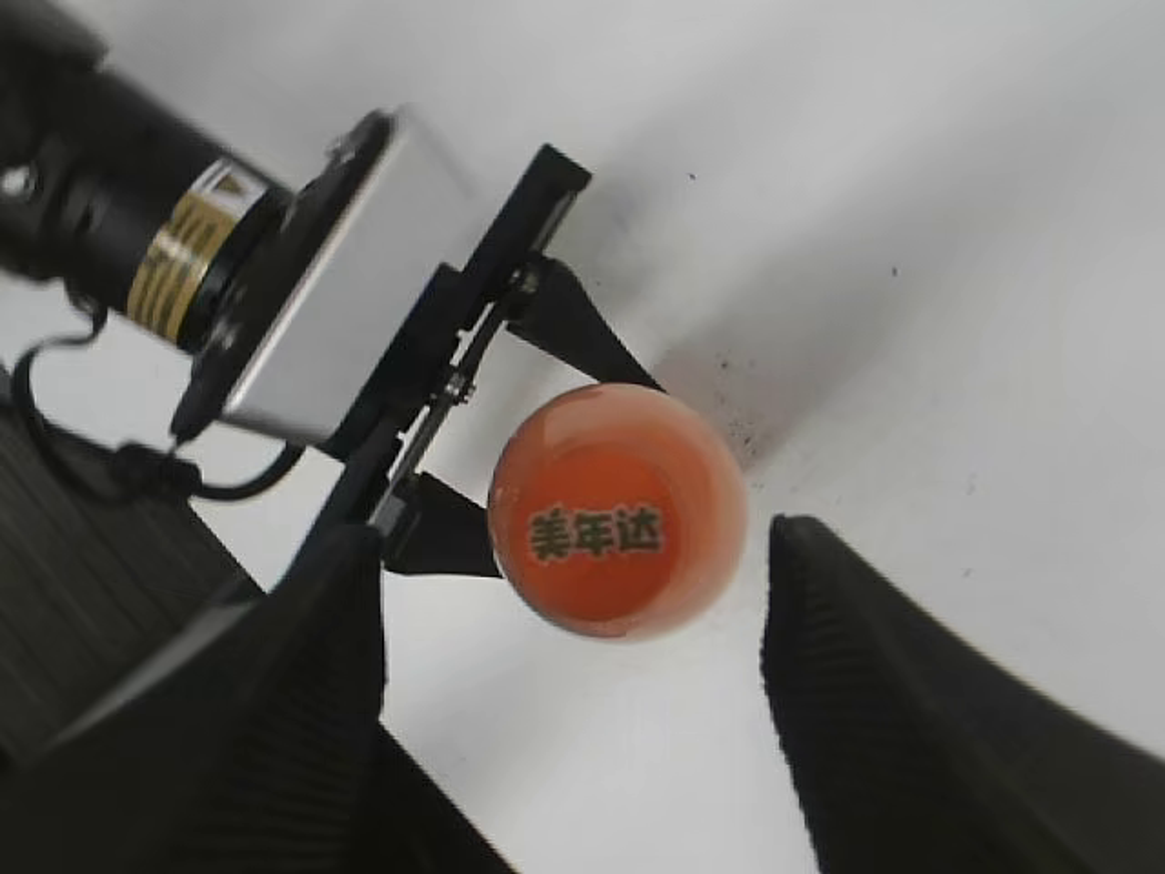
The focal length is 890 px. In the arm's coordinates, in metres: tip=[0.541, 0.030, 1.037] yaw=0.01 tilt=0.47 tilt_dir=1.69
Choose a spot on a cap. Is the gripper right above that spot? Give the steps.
Cap: at (617, 512)
Going straight down, the gripper lands at: (584, 562)
Gap right in the picture ≈ 0.005 m
Gap up in the picture ≈ 0.009 m
Picture right, in the arm's axes = (cos(yaw), sin(yaw)) = (cos(0.01), sin(0.01)) = (1.000, 0.010)
Picture up, in the arm's axes = (-sin(yaw), cos(yaw)) = (-0.010, 1.000)
Move = gap right × picture right + gap up × picture up = 0.005 × (1.000, 0.010) + 0.009 × (-0.010, 1.000) = (0.005, 0.009) m
New position = tip + move = (0.541, 0.030) + (0.005, 0.009) = (0.546, 0.039) m
Length of the move = √(0.005² + 0.009²) = 0.010 m
Lined up (within 0.02 m)? 0.010 < 0.02, so yes
